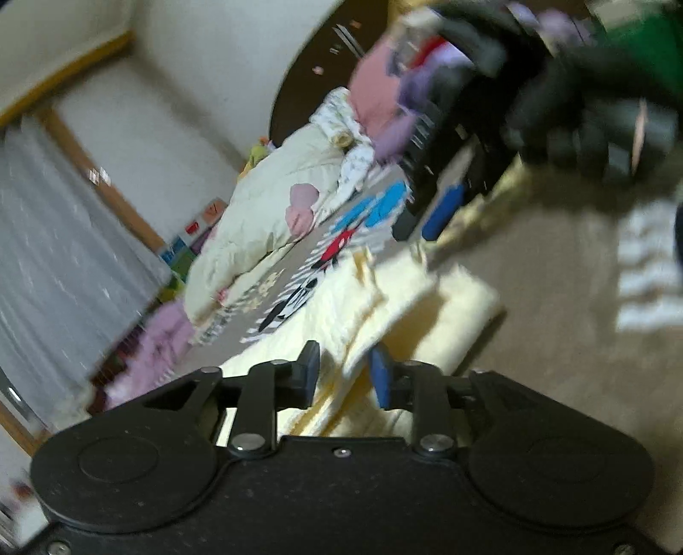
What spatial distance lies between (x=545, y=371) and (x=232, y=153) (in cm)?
208.9

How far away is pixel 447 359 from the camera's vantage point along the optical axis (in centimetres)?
13.9

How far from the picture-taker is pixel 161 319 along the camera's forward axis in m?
1.224

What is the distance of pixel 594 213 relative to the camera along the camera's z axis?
156mm

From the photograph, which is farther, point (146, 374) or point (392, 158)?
point (146, 374)

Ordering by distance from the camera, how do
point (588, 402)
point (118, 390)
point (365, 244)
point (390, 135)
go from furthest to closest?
point (118, 390), point (390, 135), point (365, 244), point (588, 402)

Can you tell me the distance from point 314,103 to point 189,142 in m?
1.014

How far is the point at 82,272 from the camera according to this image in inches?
46.97

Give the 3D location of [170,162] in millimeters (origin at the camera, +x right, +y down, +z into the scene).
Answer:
(-1048, -680, 1642)

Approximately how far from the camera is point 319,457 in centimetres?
5.9

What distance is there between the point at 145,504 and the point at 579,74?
21.5 centimetres

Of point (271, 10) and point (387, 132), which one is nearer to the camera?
point (387, 132)

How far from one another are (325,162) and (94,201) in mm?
1318

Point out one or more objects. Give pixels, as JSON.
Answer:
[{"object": "pale yellow garment", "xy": [376, 299]}, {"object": "patterned blanket", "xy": [649, 270]}]

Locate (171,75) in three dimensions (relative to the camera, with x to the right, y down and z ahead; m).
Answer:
(-1.131, -1.315, 1.562)

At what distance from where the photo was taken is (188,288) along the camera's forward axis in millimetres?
1076

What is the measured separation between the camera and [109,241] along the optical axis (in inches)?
50.40

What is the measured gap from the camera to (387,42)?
810 millimetres
